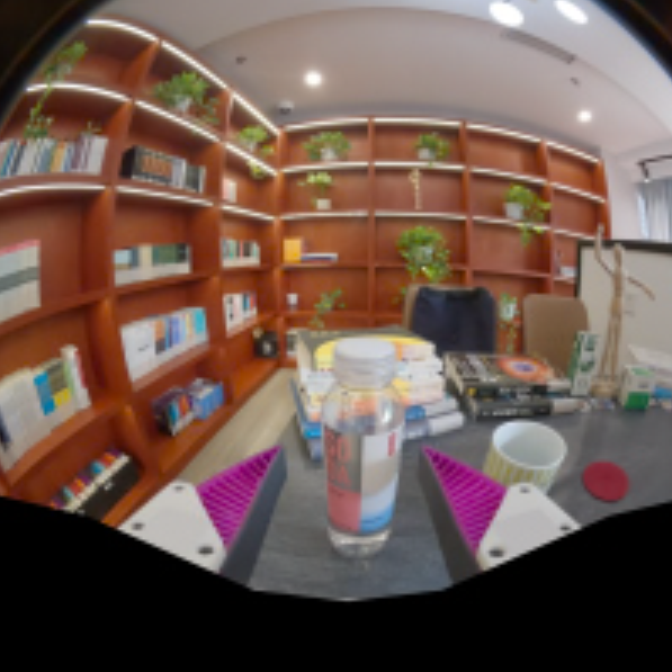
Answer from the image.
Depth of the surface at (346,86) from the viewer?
1.81 m, roughly.
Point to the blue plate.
I can't see the blue plate here.
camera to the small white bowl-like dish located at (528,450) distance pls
Roughly 0.24 m from the viewpoint.
